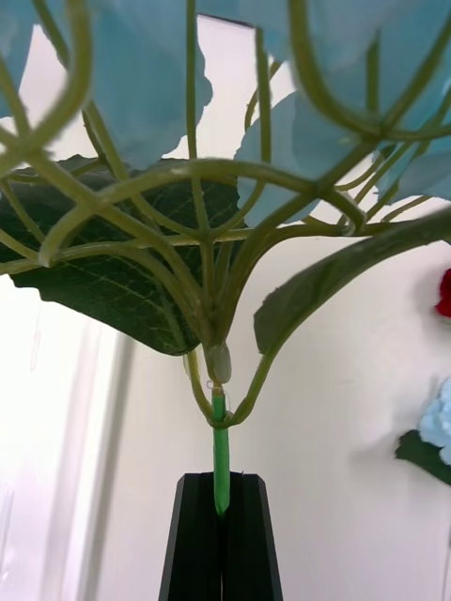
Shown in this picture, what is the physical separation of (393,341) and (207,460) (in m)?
0.23

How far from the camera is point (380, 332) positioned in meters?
0.39

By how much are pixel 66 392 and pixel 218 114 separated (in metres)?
0.29

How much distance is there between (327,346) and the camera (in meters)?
0.38

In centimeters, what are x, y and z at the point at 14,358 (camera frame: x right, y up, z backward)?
(-17.6, -4.9, -30.9)

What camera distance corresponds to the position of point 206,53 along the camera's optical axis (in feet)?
1.17

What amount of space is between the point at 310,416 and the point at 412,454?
0.10m

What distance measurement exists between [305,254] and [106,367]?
0.713ft

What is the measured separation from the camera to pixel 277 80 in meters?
0.37

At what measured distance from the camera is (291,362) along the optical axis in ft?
1.21

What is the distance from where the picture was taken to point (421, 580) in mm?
393

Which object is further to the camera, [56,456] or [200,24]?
[200,24]

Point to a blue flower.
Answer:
(142,84)

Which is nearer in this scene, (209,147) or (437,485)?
(209,147)

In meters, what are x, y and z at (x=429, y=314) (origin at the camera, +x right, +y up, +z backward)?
(0.225, -0.015, -0.400)

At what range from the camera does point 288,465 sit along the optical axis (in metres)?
0.37

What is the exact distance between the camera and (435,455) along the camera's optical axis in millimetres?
356
